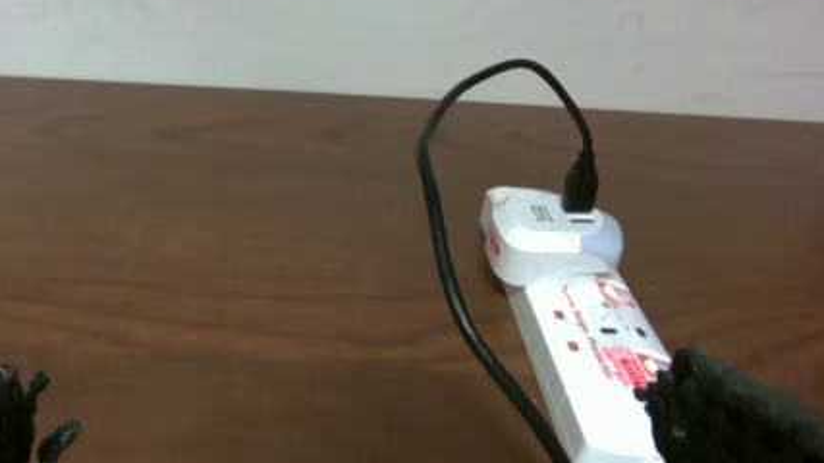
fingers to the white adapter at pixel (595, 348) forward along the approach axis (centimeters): 18.0
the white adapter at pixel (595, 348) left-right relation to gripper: right
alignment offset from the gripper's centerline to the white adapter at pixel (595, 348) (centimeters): 13.1 to the right and 13.0 down
